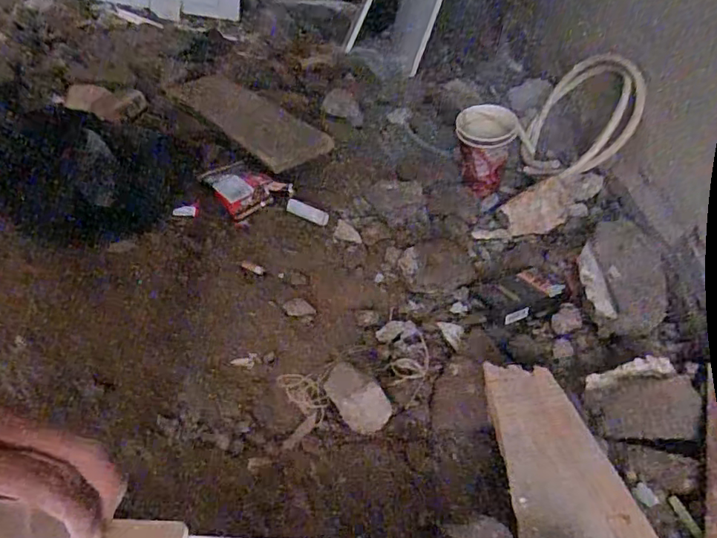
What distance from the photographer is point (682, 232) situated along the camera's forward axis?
61.0 centimetres

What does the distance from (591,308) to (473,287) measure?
121 mm

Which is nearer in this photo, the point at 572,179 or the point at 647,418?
the point at 647,418

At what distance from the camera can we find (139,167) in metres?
0.665

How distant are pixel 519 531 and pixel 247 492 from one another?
0.192 m

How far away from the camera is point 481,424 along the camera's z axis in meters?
0.452

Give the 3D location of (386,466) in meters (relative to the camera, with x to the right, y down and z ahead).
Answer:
(0.021, 0.150, 0.430)

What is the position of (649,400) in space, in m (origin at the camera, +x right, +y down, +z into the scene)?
(0.245, 0.111, 0.477)

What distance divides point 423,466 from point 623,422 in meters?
0.180

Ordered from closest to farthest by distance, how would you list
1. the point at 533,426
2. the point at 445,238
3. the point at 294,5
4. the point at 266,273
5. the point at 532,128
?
the point at 533,426 < the point at 266,273 < the point at 445,238 < the point at 532,128 < the point at 294,5

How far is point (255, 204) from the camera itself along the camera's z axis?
698mm

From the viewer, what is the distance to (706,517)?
1.343 ft

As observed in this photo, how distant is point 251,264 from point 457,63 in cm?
61.6

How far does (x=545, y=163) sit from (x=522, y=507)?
19.76 inches

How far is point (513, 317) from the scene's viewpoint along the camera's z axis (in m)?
0.561

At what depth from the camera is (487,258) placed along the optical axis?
26.09 inches

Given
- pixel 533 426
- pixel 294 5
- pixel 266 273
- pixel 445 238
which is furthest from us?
pixel 294 5

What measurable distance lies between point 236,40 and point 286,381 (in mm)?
903

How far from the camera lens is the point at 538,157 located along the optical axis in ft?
2.591

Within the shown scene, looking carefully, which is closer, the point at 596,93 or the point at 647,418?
the point at 647,418

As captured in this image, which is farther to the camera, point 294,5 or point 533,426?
point 294,5

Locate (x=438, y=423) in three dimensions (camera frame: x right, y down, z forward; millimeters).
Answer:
(65, 126, 464)

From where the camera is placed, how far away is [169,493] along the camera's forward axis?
1.329 feet
